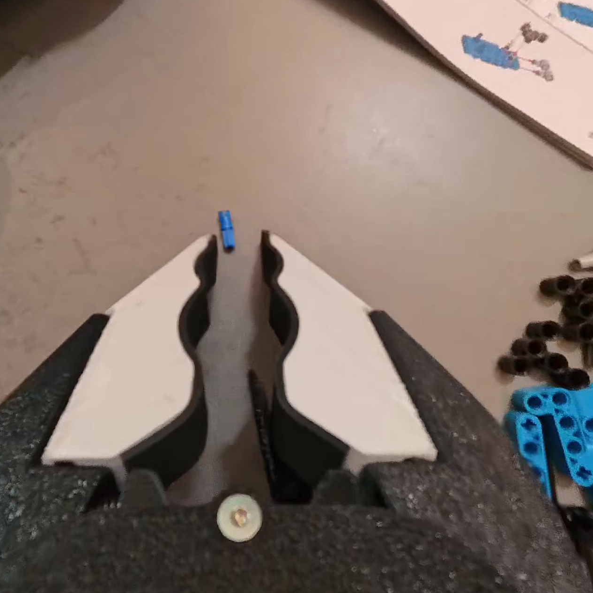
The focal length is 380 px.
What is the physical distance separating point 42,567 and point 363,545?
1.59 inches

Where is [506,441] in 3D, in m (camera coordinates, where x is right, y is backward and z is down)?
(0.035, -0.073, 0.025)

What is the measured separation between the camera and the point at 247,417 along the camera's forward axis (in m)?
0.15

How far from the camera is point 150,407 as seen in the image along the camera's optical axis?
0.226ft

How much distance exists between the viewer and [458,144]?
161 millimetres

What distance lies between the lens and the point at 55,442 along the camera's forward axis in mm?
61

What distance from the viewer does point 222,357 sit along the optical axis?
15.3 cm

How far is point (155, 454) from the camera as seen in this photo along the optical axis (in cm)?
6.6

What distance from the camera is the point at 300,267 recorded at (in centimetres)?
11.3

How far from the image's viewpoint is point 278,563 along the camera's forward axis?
49 mm

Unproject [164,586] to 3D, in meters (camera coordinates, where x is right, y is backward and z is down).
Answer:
(-0.016, -0.045, 0.035)

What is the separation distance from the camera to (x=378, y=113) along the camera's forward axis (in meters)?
0.16

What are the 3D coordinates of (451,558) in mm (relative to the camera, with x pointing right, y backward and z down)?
(18, -53, 33)
